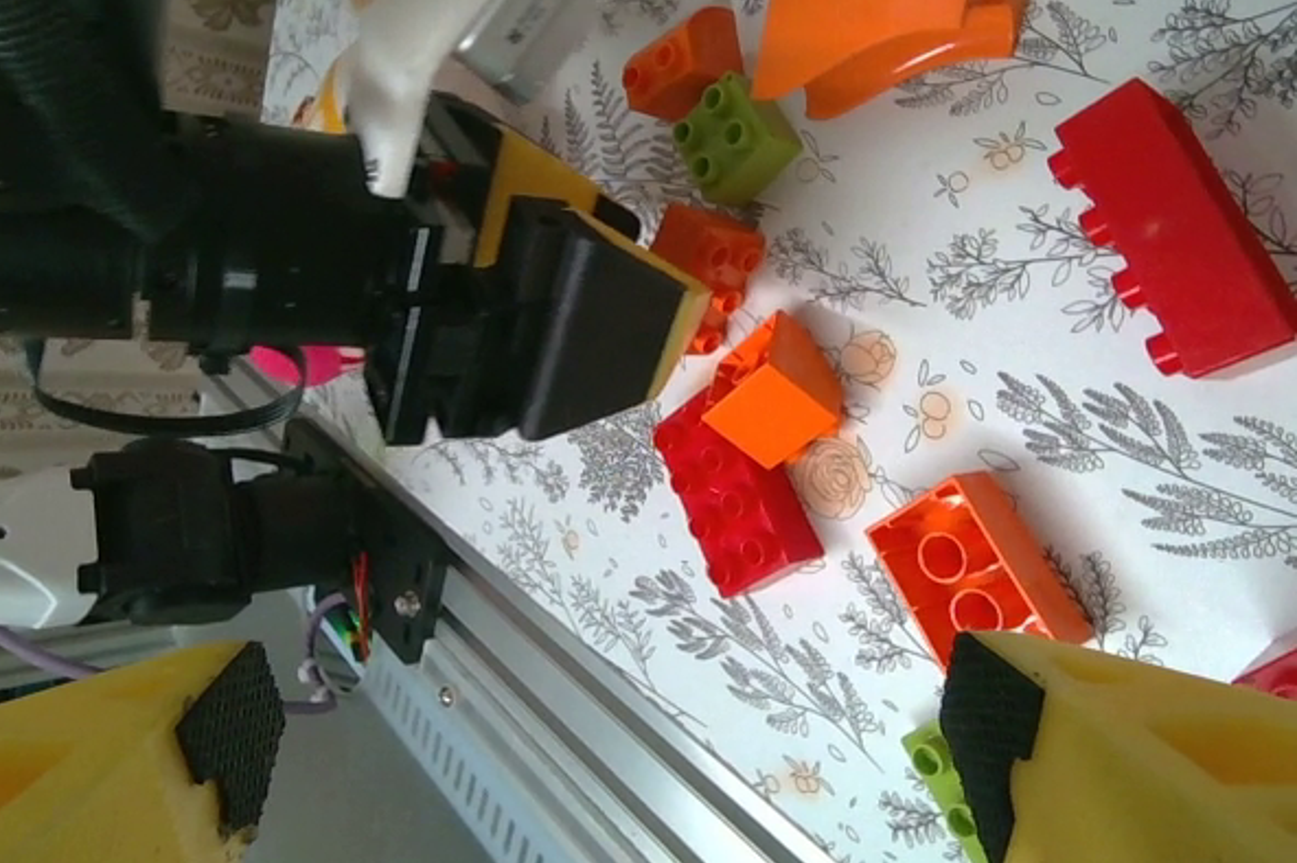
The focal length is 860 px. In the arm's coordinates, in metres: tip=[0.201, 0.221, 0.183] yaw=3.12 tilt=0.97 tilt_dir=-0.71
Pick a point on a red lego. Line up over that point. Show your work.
Red lego: pixel (1201, 272)
Where the gripper would land: (1135, 538)
Gap right in the image ≈ 0.026 m
Gap up in the image ≈ 0.057 m
Image right, in the arm's axes = (cos(yaw), sin(yaw)) = (cos(3.12), sin(3.12)) = (-1.000, 0.022)
Image up, in the arm's axes = (-sin(yaw), cos(yaw)) = (-0.022, -1.000)
Move = gap right · image right + gap up · image up = 0.026 · (-1.000, 0.022) + 0.057 · (-0.022, -1.000) = (-0.027, -0.056) m
New position = tip + move = (0.201, 0.221) + (-0.027, -0.056) = (0.174, 0.165) m
Length of the move = √((-0.027)² + (-0.056)²) = 0.062 m
Lined up already (within 0.02 m)? 0.062 ≥ 0.02, so no
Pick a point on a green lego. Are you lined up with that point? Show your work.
Green lego: pixel (735, 141)
Where the gripper would land: (1135, 538)
Gap right in the image ≈ -0.100 m
Gap up in the image ≈ 0.122 m
Image right, in the arm's axes = (cos(yaw), sin(yaw)) = (cos(3.12), sin(3.12)) = (-1.000, 0.022)
Image up, in the arm's axes = (-sin(yaw), cos(yaw)) = (-0.022, -1.000)
Move = gap right · image right + gap up · image up = -0.100 · (-1.000, 0.022) + 0.122 · (-0.022, -1.000) = (0.097, -0.124) m
New position = tip + move = (0.201, 0.221) + (0.097, -0.124) = (0.298, 0.097) m
Length of the move = √(0.097² + (-0.124)²) = 0.157 m
Lined up (within 0.02 m)? 0.157 ≥ 0.02, so no
